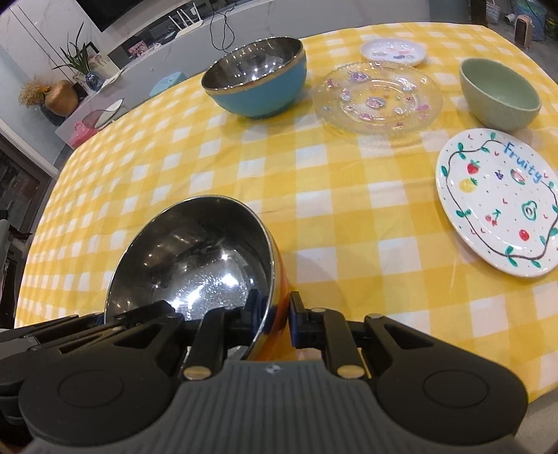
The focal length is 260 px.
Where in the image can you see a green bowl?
(498, 94)

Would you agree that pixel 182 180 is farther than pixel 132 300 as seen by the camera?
Yes

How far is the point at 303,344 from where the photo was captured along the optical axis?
0.093m

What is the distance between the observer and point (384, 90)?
25.0 cm

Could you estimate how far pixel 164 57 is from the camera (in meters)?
1.289

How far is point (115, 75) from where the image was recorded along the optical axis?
1.406 metres

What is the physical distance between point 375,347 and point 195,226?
131 mm

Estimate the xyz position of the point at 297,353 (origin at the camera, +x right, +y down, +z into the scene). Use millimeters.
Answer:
(15, 79, 162)

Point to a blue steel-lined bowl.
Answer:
(258, 77)

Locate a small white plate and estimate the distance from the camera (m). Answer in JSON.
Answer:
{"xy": [394, 50], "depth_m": 0.285}

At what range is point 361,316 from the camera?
166 millimetres

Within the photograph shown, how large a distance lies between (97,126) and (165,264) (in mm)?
1711

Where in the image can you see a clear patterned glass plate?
[377, 97]

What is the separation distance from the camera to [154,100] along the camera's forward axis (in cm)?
47.5

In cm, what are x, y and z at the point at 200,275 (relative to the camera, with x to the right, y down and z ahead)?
(-5.1, 2.7, 17.3)

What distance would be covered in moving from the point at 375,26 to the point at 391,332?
1.719ft

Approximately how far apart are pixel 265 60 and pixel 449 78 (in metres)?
0.237

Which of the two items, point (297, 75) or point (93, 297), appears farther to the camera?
point (93, 297)

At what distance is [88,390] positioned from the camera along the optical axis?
40 mm

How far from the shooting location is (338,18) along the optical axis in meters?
1.092

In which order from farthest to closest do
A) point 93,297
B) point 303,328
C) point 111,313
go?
point 93,297
point 111,313
point 303,328
